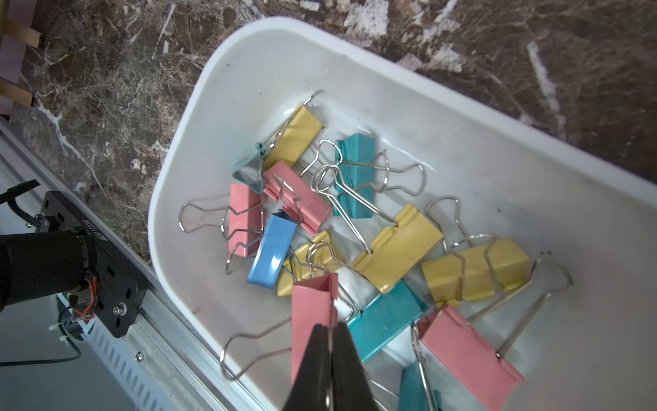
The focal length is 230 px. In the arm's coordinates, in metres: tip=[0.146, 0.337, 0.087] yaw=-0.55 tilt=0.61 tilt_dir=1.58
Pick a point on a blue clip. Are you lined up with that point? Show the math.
Blue clip: pixel (281, 226)
Where the gripper would land if lowered vertically: (363, 287)
Error right in the image ≈ -0.052 m
Error up in the image ≈ 0.041 m
Image right, in the arm's axes = (cos(yaw), sin(yaw)) = (cos(-0.55), sin(-0.55)) = (0.853, -0.523)
Image up, in the arm's axes = (-sin(yaw), cos(yaw)) = (0.523, 0.853)
Move = error right × image right + error up × image up = -0.052 × (0.853, -0.523) + 0.041 × (0.523, 0.853) = (-0.023, 0.062) m
New position = tip + move = (0.146, 0.337) + (-0.023, 0.062) = (0.123, 0.399) m
Distance to move = √((-0.023)² + 0.062²) = 0.066 m
Lined up (within 0.02 m)? 0.066 ≥ 0.02, so no
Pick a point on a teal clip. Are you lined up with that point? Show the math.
Teal clip: pixel (393, 310)
Where the gripper would land if lowered vertically: (363, 287)
Error right in the image ≈ 0.022 m
Error up in the image ≈ -0.007 m
Image right, in the arm's axes = (cos(yaw), sin(yaw)) = (cos(-0.55), sin(-0.55)) = (0.853, -0.523)
Image up, in the arm's axes = (-sin(yaw), cos(yaw)) = (0.523, 0.853)
Move = error right × image right + error up × image up = 0.022 × (0.853, -0.523) + (-0.007) × (0.523, 0.853) = (0.015, -0.017) m
New position = tip + move = (0.146, 0.337) + (0.015, -0.017) = (0.161, 0.320) m
Distance to move = √(0.015² + (-0.017)²) = 0.023 m
Lined up (within 0.02 m)? 0.023 ≥ 0.02, so no
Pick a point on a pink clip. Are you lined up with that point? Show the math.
Pink clip: pixel (302, 200)
Where the gripper would land if lowered vertically: (363, 287)
Error right in the image ≈ -0.036 m
Error up in the image ≈ 0.058 m
Image right, in the arm's axes = (cos(yaw), sin(yaw)) = (cos(-0.55), sin(-0.55)) = (0.853, -0.523)
Image up, in the arm's axes = (-sin(yaw), cos(yaw)) = (0.523, 0.853)
Move = error right × image right + error up × image up = -0.036 × (0.853, -0.523) + 0.058 × (0.523, 0.853) = (0.000, 0.068) m
New position = tip + move = (0.146, 0.337) + (0.000, 0.068) = (0.146, 0.405) m
Distance to move = √(0.000² + 0.068²) = 0.068 m
Lined up (within 0.02 m)? 0.068 ≥ 0.02, so no
